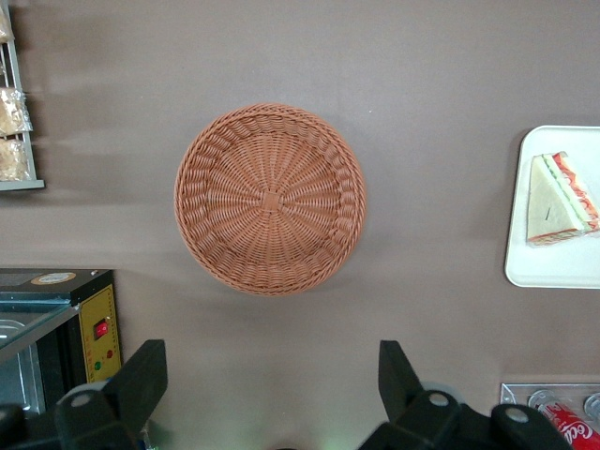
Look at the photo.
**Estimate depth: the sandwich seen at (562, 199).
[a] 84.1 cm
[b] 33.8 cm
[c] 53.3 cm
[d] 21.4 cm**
c

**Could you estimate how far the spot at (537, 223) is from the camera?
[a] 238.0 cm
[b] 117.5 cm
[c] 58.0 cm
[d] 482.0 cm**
c

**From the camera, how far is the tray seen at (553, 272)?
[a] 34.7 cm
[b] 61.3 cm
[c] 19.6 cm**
b

